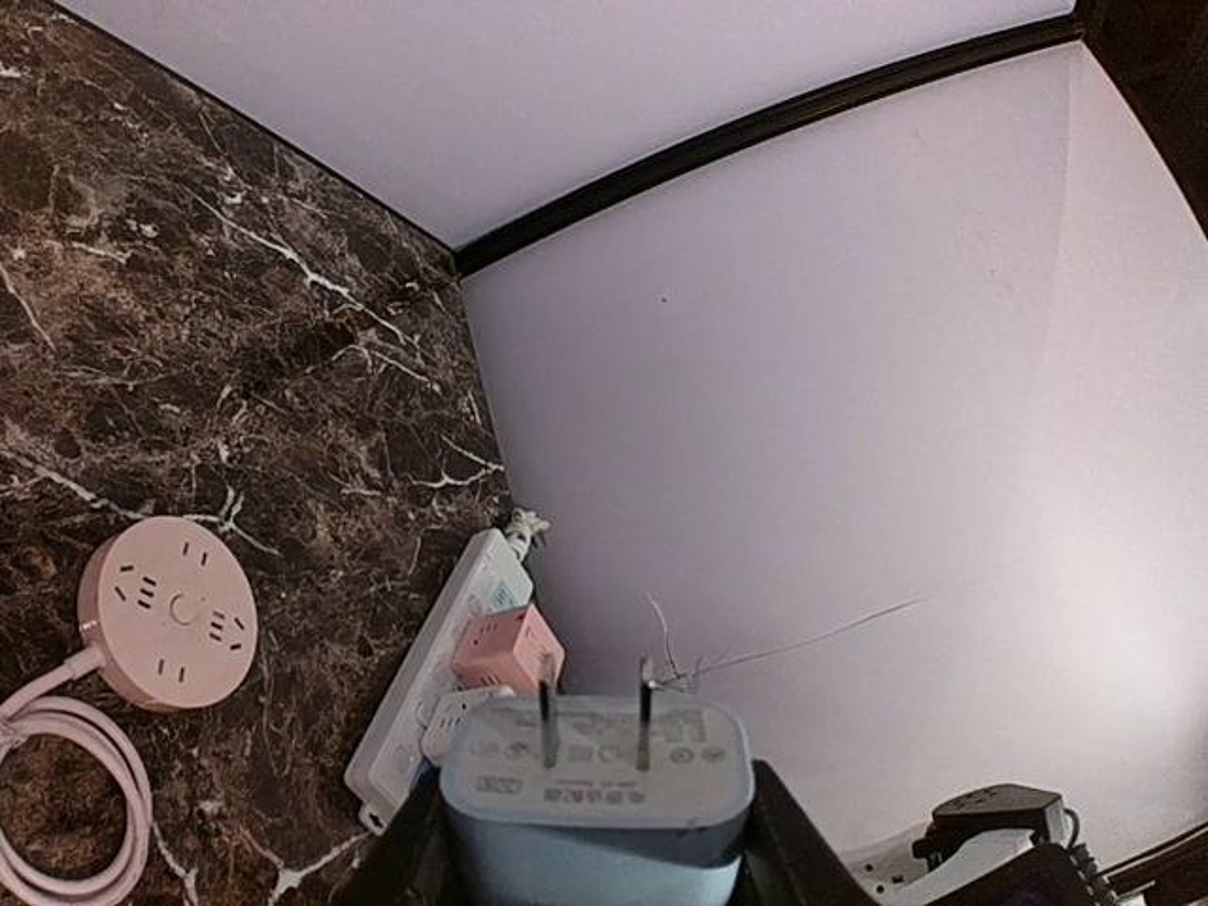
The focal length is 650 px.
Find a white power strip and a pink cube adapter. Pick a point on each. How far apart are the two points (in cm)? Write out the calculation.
White power strip: at (442, 663), depth: about 46.3 cm
Pink cube adapter: at (503, 652), depth: about 45.4 cm
Gap across the image: about 4.9 cm
Depth gap = 46.3 - 45.4 = 0.9 cm
Distance = sqrt(gap across the image^2 + depth gap^2) = sqrt(4.9^2 + 0.9^2) = 5.0 cm
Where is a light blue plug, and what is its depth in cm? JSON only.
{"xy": [595, 805], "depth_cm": 7.4}
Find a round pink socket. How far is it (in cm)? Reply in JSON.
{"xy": [167, 614], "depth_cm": 27.0}
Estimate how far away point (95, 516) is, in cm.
27.1
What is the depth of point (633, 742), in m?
0.084
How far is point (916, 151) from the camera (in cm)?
67.2
